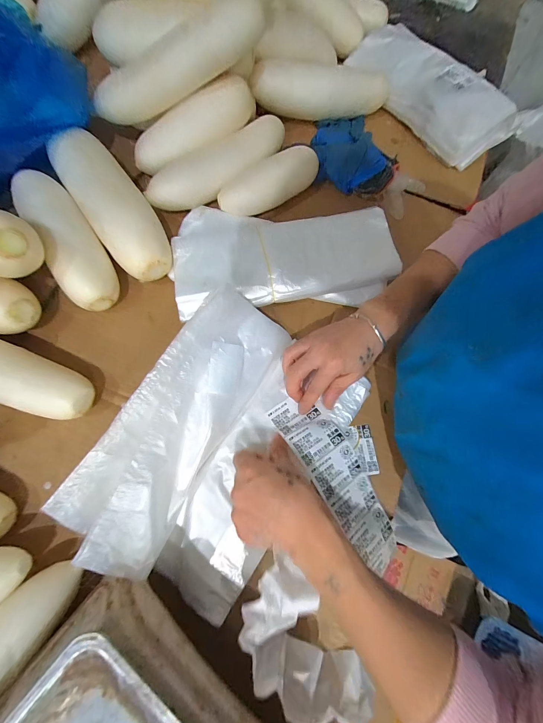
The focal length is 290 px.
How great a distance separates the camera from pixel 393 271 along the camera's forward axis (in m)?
0.388

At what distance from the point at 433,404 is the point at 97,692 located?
335 millimetres

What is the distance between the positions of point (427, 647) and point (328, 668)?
0.158 meters

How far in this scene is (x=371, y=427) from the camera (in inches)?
14.48

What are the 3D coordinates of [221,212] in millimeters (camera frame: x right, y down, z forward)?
(-72, -214, 414)

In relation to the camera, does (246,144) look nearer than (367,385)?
No

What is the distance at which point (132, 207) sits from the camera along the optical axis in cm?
36.1

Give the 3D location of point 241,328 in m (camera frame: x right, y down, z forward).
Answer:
(-0.036, -0.040, 0.345)

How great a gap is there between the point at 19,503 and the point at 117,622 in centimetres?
18.9

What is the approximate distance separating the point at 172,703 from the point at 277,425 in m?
0.232

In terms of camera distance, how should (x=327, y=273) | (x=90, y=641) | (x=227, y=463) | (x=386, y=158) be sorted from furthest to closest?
(x=386, y=158)
(x=327, y=273)
(x=227, y=463)
(x=90, y=641)

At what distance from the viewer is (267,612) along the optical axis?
0.248m

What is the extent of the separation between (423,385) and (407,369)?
3.3cm

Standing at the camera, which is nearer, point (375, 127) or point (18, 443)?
point (18, 443)

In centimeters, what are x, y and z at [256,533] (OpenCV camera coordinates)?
(-1.3, 15.3, 25.6)

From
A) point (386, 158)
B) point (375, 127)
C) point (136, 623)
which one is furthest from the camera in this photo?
point (375, 127)

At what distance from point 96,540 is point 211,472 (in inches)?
4.73

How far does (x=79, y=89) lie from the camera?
394 mm

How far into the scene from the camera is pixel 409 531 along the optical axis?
0.387 meters

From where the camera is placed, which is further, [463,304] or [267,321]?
[267,321]

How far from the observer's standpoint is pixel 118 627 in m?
0.228

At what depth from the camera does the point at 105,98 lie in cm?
39.3

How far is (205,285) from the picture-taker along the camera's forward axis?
380 mm
